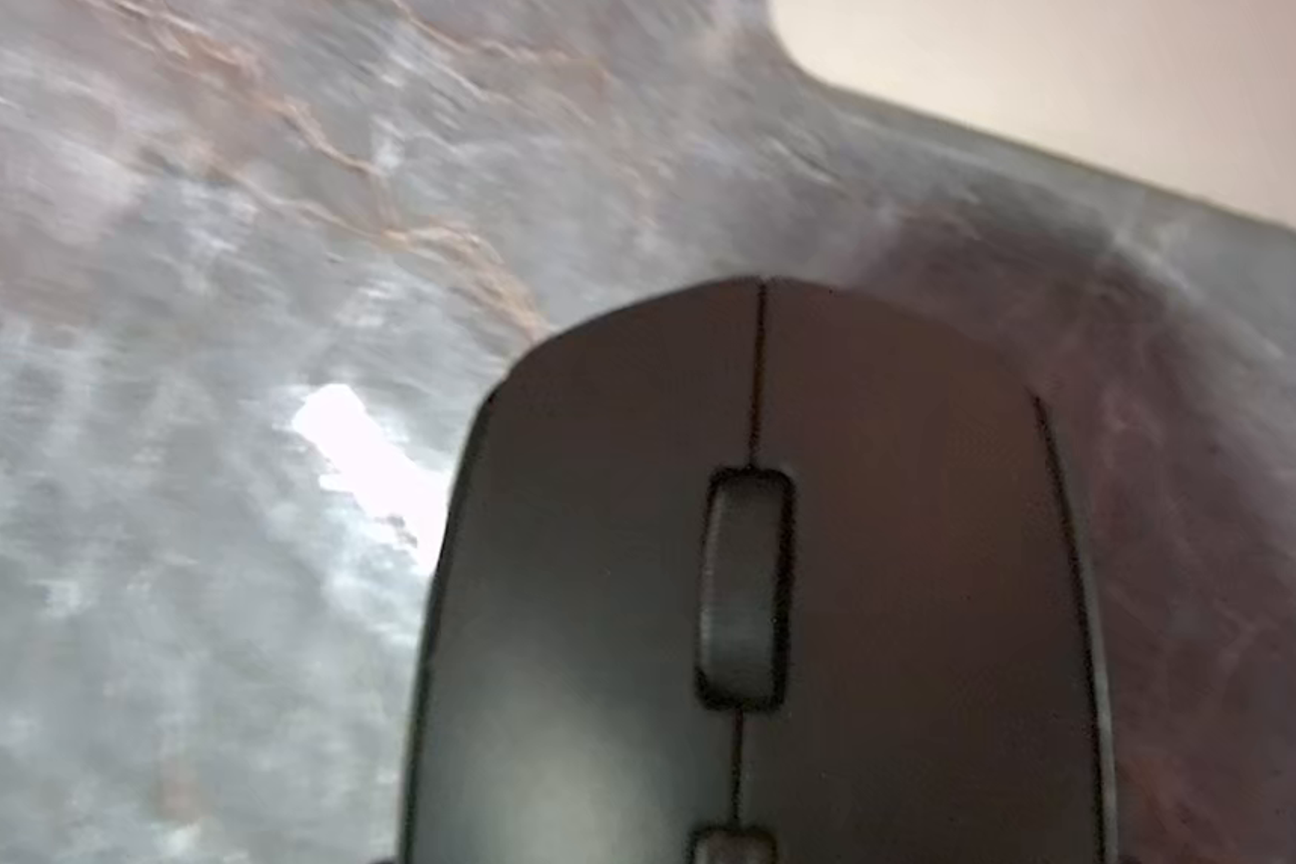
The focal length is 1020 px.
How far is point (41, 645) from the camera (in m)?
0.145
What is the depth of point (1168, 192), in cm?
11.1
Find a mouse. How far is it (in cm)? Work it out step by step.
Pixel: (760, 854)
Endpoints: (405, 771), (1110, 771)
Size in the image = 1110 - 405 = 705 px
True size ≈ 5.5 cm
Depth = focal length × true size / size in the image = 1020 × 5.5 / 705 = 8.0 cm
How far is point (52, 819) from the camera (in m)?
0.144
